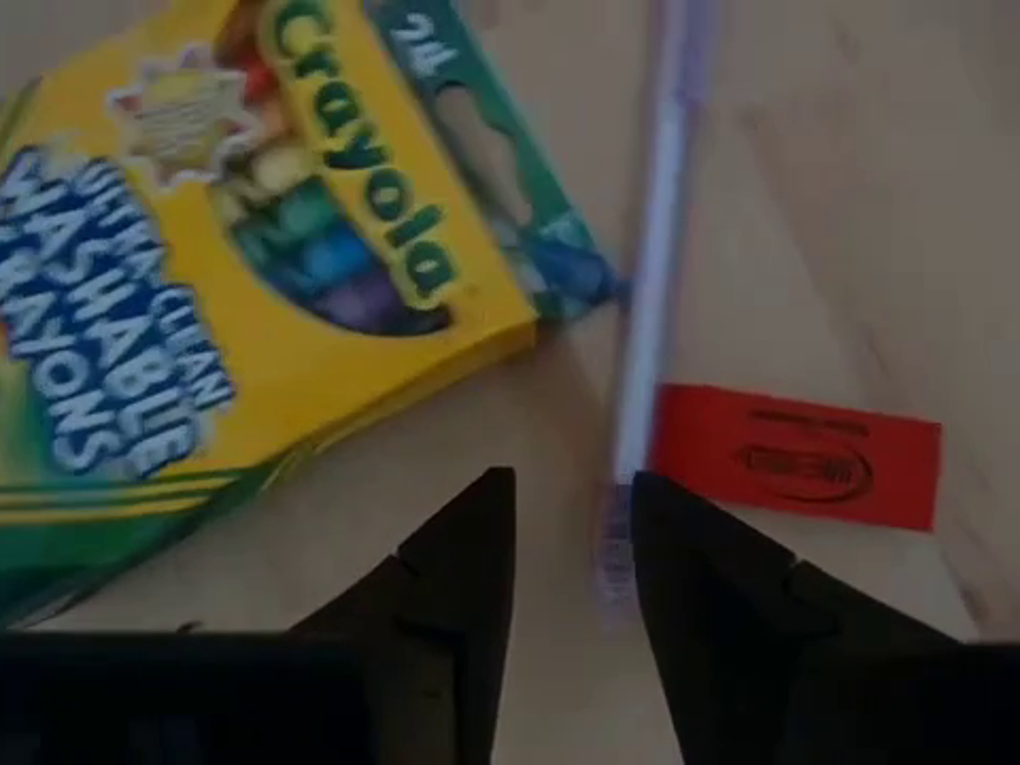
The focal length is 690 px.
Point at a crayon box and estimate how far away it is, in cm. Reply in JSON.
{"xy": [156, 298], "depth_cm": 10.4}
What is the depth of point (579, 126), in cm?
12.6
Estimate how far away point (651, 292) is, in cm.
12.3
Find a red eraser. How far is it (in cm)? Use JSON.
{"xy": [797, 451], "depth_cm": 12.0}
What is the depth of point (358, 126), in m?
0.102
